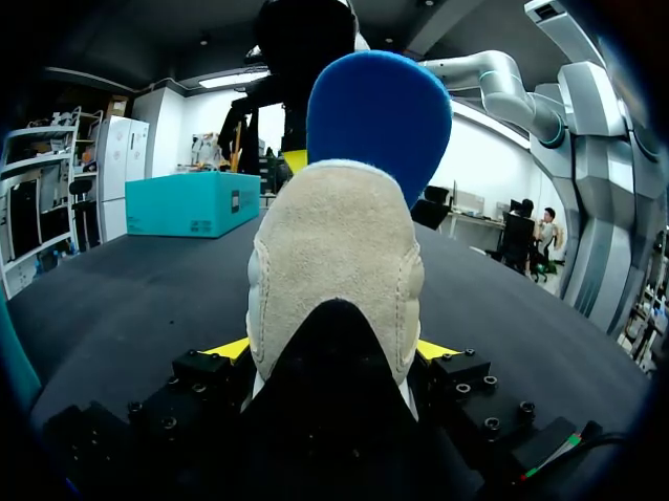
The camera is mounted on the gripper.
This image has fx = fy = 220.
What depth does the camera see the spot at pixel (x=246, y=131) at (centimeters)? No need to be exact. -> around 209 centimeters
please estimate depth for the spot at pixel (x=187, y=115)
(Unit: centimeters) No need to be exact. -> around 258 centimeters
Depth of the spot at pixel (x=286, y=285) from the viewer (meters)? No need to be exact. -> around 0.08 meters
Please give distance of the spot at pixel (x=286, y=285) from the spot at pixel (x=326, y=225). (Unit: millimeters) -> around 25 millimeters
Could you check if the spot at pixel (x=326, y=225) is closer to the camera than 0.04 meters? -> no
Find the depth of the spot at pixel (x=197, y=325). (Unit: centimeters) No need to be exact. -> around 16 centimeters
